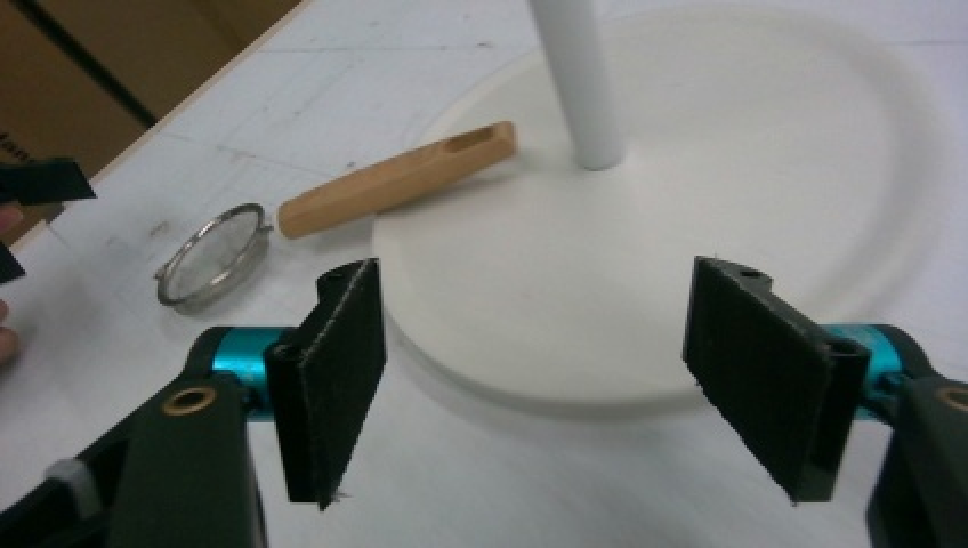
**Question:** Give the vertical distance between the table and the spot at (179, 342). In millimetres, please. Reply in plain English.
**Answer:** Measured up from the table, the spot at (179, 342) is at 0 mm.

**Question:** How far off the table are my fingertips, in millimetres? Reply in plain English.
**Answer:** The fingertips are 52 mm off the table.

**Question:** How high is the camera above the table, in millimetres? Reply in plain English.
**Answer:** The camera is 140 mm above the table.

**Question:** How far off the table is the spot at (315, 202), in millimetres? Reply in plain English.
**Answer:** Measured up from the table, the spot at (315, 202) is at 29 mm.

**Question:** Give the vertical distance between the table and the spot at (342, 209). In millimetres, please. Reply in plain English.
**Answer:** The spot at (342, 209) is 24 mm above the table.

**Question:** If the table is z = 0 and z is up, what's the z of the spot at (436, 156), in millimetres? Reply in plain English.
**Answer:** Measured up from the table, the spot at (436, 156) is at 32 mm.

